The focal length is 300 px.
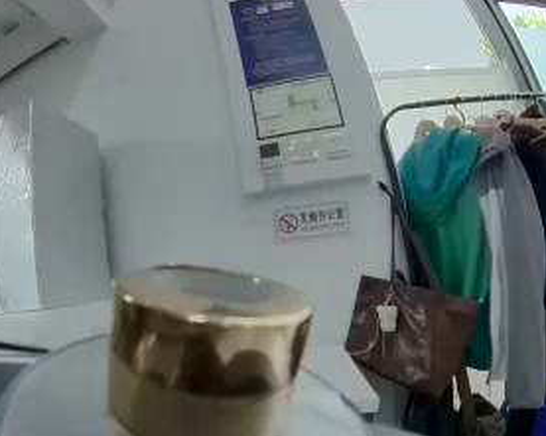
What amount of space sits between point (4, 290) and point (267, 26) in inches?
52.22

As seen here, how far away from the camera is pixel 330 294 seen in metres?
0.978

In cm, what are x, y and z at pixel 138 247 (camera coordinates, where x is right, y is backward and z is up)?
(-50.1, -104.3, -10.3)

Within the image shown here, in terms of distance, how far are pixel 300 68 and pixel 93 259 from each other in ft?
3.301

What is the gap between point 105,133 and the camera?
115.1cm

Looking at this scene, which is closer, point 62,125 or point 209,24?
point 62,125

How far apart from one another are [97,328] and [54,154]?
23.11 inches

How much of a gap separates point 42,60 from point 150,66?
2.557 ft

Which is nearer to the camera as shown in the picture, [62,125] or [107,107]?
[62,125]

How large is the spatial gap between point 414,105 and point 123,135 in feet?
3.599

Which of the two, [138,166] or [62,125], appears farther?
[138,166]

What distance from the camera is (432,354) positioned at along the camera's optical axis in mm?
741

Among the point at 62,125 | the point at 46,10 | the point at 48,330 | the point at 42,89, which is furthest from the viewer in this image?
the point at 42,89

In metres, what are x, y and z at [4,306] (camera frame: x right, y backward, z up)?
(-0.769, -0.607, -0.239)

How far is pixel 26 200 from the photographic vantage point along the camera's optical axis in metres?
0.663

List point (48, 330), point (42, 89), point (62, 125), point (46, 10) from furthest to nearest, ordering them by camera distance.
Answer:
1. point (42, 89)
2. point (46, 10)
3. point (62, 125)
4. point (48, 330)

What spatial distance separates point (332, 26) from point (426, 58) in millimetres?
643

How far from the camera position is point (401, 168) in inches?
39.73

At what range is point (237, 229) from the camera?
1.037m

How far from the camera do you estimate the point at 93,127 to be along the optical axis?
3.820ft

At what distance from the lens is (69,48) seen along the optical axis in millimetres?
1281

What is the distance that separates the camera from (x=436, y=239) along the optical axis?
3.070 ft

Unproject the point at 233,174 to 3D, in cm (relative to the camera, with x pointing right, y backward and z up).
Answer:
(-13.6, -107.3, 15.7)
